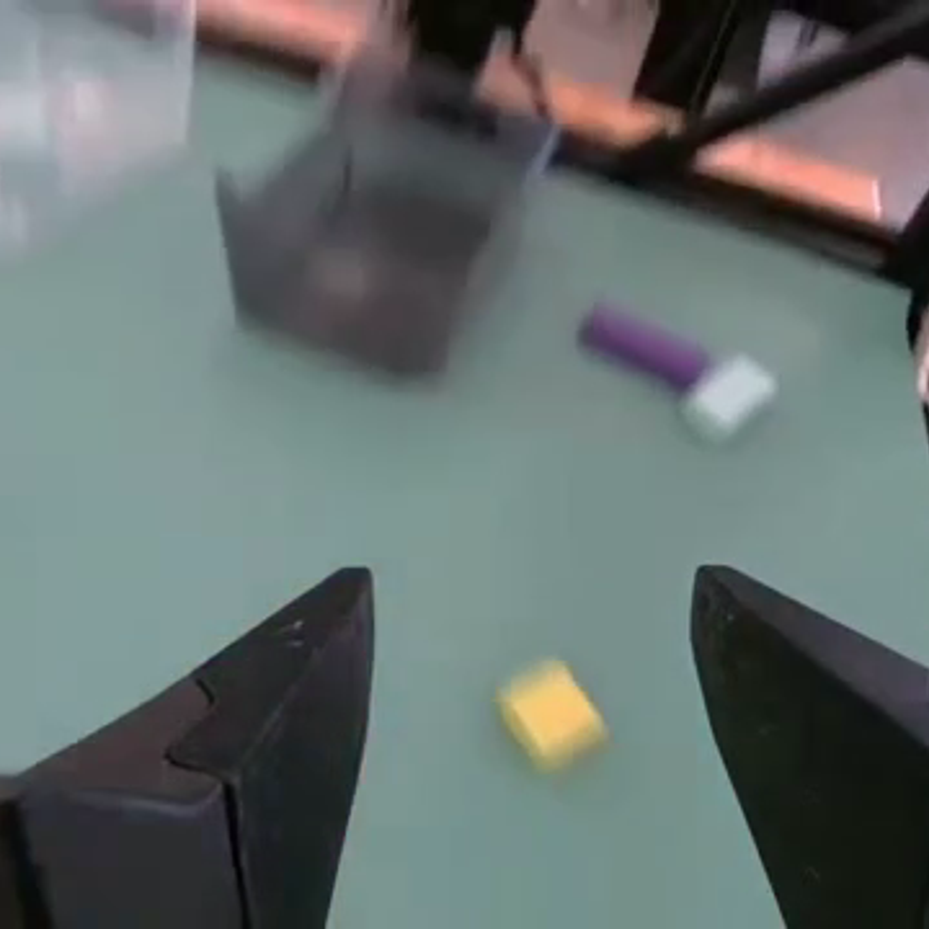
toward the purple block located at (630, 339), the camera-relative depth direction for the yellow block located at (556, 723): farther
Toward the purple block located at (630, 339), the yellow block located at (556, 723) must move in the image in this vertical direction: up.
